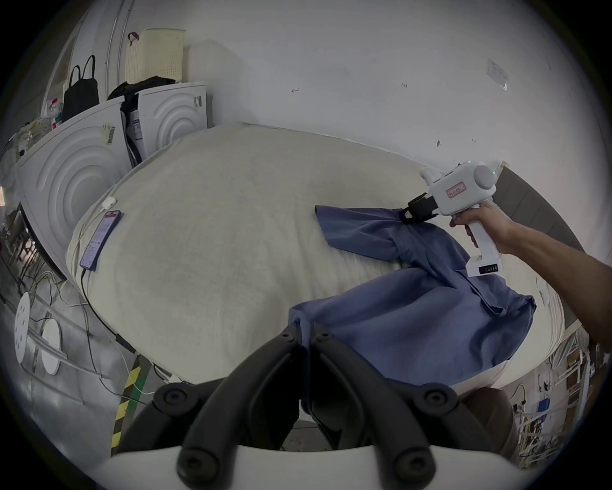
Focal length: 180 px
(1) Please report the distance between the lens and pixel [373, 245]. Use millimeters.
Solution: 299 millimeters
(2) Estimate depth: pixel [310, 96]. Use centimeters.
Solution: 87.3 centimeters
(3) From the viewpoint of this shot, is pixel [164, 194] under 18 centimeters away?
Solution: No
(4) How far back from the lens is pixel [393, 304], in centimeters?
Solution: 22.7 centimeters
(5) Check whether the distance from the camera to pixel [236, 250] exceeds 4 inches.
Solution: Yes
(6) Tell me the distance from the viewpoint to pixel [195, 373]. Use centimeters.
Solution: 14.9 centimeters
